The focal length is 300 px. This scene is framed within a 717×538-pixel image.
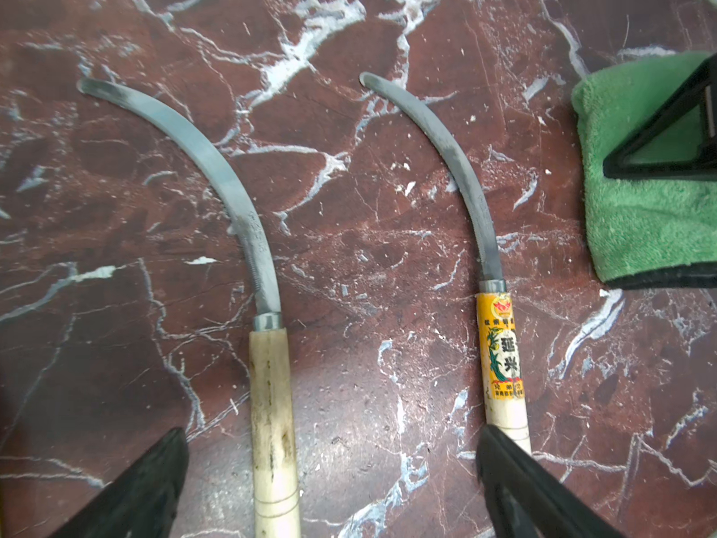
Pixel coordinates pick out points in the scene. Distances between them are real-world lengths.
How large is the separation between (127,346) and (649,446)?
0.379 meters

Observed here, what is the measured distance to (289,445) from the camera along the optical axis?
0.154 m

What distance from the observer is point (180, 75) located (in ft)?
0.571

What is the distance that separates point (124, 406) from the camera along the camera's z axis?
14.8 centimetres

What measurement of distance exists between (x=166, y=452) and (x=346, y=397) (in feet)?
0.392

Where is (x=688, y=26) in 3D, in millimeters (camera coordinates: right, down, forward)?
(331, -230, 335)

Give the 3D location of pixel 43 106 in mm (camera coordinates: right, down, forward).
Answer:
(-173, -83, 149)

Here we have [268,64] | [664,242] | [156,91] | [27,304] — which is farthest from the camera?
[664,242]

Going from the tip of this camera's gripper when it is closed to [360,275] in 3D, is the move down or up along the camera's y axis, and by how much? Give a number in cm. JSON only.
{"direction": "up", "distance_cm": 4.6}

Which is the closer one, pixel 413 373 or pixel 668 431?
pixel 413 373

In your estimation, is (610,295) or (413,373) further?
(610,295)

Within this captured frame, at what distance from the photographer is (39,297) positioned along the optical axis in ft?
0.461

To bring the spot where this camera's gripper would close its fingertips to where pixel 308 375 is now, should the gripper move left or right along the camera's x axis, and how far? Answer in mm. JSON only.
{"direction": "left", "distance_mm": 22}

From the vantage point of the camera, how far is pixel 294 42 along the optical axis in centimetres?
20.0

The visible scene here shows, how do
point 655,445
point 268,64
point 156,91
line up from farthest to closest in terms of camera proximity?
1. point 655,445
2. point 268,64
3. point 156,91

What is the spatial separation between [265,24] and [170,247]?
15.0 centimetres

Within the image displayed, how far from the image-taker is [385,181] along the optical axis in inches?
8.28

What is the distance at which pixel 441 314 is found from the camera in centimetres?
21.3

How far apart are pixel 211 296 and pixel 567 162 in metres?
0.290

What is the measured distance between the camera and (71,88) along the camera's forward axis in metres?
0.155

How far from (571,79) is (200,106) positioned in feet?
0.992

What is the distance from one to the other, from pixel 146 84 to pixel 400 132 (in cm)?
16.4

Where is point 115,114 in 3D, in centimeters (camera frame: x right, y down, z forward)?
(-14.0, -8.3, 16.0)

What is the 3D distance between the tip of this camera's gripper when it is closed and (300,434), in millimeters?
94

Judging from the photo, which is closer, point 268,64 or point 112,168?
point 112,168

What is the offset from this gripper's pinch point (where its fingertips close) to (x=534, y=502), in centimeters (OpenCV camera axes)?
(4.8, 0.0, -2.2)

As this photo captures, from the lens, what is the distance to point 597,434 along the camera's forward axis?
244 mm
